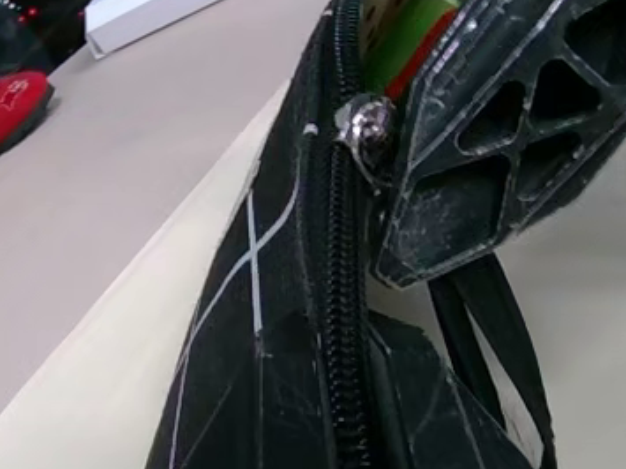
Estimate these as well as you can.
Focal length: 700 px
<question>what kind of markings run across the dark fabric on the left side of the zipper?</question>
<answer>there are thin, pale lines that cross each other on the fabric.</answer>
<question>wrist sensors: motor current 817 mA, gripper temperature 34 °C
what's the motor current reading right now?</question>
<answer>817 mA</answer>
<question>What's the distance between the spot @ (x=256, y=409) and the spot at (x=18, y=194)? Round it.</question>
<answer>17in</answer>
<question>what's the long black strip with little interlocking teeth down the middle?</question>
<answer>a zipper</answer>
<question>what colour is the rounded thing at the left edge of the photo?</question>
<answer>it's mostly red, with some black along its edge.</answer>
